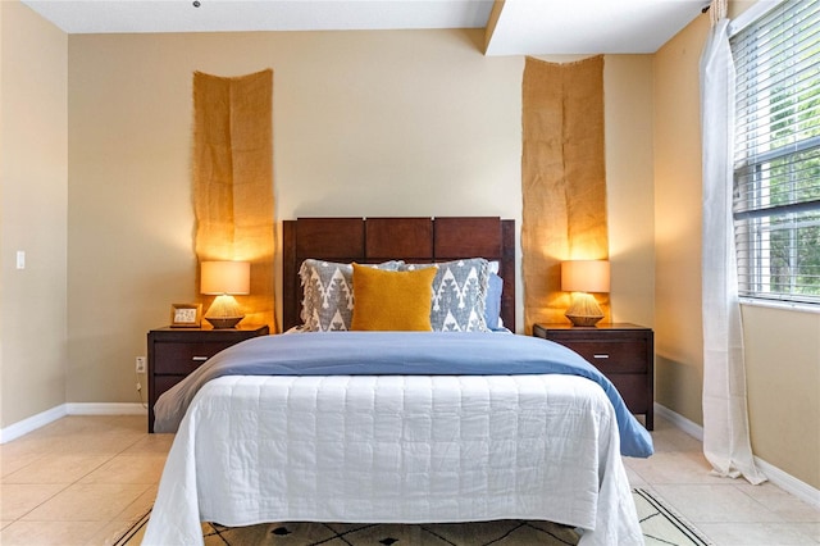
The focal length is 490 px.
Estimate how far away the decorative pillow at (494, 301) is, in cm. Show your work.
Edges: (494, 273), (492, 330)
Real size ≈ 36.8 cm
Size in pixels = √((494 - 492)² + (330 - 273)²) = 57 px
Depth = focal length × real size / size in pixels = 490 × 36.8 / 57 = 316.4 cm
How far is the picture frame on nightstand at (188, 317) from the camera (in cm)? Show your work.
Edges: (171, 315), (201, 315)
Real size ≈ 20.0 cm
Size in pixels = 201 - 171 = 30 px
Depth = focal length × real size / size in pixels = 490 × 20.0 / 30 = 326.7 cm
